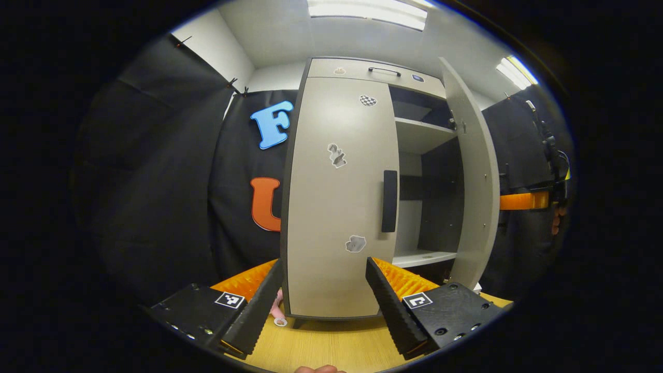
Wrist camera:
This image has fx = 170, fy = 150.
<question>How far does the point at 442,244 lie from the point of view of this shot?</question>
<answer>0.454 m.</answer>
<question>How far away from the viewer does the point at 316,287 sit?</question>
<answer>0.323 m.</answer>
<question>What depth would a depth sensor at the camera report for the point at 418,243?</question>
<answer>0.618 m.</answer>
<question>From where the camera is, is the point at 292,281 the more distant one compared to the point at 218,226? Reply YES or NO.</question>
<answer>NO.</answer>
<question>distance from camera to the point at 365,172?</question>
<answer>0.342 m.</answer>
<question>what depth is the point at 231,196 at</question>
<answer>0.717 m.</answer>
